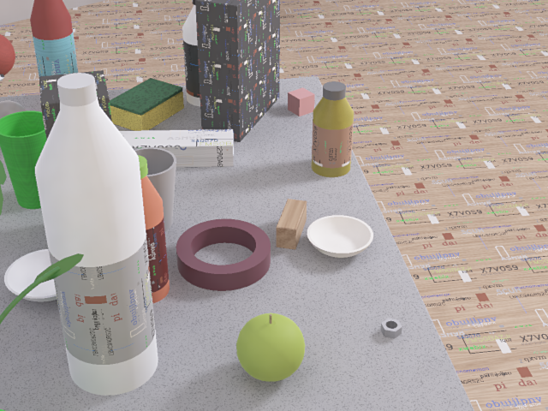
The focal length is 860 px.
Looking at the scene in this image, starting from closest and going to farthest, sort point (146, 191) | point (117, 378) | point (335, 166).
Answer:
point (117, 378), point (146, 191), point (335, 166)

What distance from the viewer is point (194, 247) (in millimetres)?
1018

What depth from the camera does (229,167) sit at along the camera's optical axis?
1.194m

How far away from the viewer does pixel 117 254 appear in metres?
0.749

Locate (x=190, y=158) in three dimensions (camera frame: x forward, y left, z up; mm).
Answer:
(1185, 115, 64)

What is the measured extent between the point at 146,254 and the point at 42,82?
0.286 meters

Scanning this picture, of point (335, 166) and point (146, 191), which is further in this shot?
point (335, 166)

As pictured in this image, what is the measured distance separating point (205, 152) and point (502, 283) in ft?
3.751

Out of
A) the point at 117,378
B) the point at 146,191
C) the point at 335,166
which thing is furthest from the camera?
the point at 335,166

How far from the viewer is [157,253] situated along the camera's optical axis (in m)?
0.918

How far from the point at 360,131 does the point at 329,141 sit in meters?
1.614

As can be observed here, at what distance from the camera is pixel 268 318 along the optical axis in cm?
83.2

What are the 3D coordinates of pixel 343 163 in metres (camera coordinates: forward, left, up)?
(1.165, -0.094, 0.056)

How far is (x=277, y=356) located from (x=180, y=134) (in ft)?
1.567

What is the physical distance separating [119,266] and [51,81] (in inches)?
11.94

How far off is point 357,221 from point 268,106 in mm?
351

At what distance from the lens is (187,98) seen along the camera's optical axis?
136.0 centimetres

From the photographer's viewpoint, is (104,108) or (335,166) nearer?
(104,108)

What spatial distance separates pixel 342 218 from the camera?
3.463 feet

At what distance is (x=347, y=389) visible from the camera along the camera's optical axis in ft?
2.754

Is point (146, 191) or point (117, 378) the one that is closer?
point (117, 378)

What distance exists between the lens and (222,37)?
1173 millimetres

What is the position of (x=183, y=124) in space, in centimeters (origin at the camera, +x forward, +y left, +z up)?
(129.9, 13.6, 12.2)
